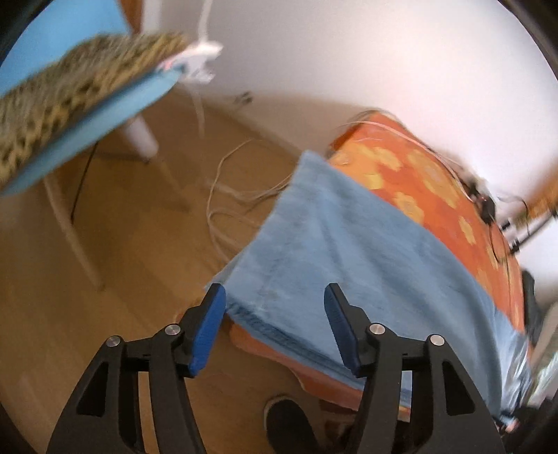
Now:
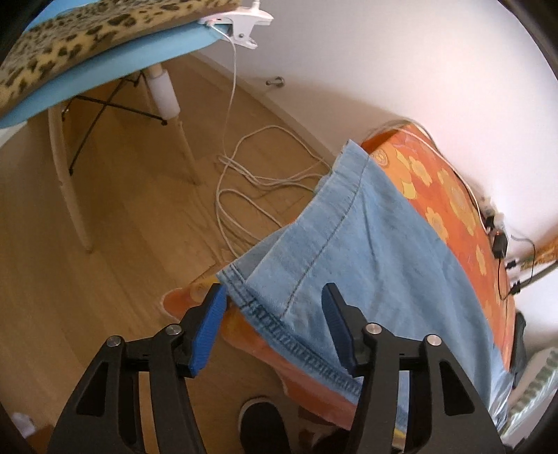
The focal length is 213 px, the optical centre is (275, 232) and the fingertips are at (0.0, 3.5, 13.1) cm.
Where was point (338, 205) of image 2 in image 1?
[294, 214]
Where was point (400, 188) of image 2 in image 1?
[362, 182]
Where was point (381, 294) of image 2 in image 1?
[345, 283]
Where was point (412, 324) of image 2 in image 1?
[387, 307]
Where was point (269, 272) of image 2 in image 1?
[239, 279]
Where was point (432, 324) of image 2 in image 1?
[412, 303]
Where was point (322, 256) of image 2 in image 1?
[284, 259]
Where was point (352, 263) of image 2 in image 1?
[312, 261]
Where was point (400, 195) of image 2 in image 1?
[362, 189]
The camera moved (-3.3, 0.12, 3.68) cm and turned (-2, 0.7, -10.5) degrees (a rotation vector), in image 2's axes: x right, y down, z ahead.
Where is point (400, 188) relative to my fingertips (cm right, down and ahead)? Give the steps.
Same point in image 1: (362, 182)
Lens distortion: too large to triangulate
Depth by eye ≈ 25.5 cm
Right of the camera ≈ 17.3 cm
Down from the camera ≈ -6.0 cm
Offset = (right, down, depth) − fingertips = (17.3, -6.0, 25.5) − (0.0, 3.5, 13.1) = (17.3, -9.5, 12.4) cm
Would closing now pinch that exact spot? no
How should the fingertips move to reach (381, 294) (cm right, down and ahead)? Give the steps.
Same point in image 1: (345, 283)
Lens distortion: too large to triangulate
Depth by eye ≈ 15.5 cm
Right of the camera ≈ 8.8 cm
Down from the camera ≈ 5.2 cm
Offset = (right, down, depth) − fingertips = (8.8, 5.2, 15.5) − (0.0, 3.5, 13.1) = (8.8, 1.7, 2.4) cm
Would closing now pinch that exact spot? no
